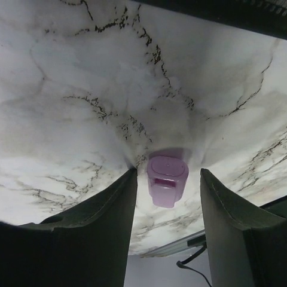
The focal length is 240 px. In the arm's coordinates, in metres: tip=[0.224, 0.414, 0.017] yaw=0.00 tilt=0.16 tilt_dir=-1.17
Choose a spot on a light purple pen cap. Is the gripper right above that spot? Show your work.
Light purple pen cap: at (166, 178)
Going straight down, the gripper lands at: (168, 175)
Gap right in the image ≈ 0.000 m
Gap up in the image ≈ 0.015 m
Image right, in the arm's axes = (cos(yaw), sin(yaw)) = (cos(0.00), sin(0.00)) = (1.000, 0.000)
Image up, in the arm's axes = (-sin(yaw), cos(yaw)) = (0.000, 1.000)
Move = gap right × image right + gap up × image up = 0.000 × (1.000, 0.000) + 0.015 × (0.000, 1.000) = (0.000, 0.015) m
New position = tip + move = (0.224, 0.414) + (0.000, 0.015) = (0.224, 0.429) m
Length of the move = √(0.000² + 0.015²) = 0.015 m
Lined up (within 0.02 m)? 0.015 < 0.02, so yes
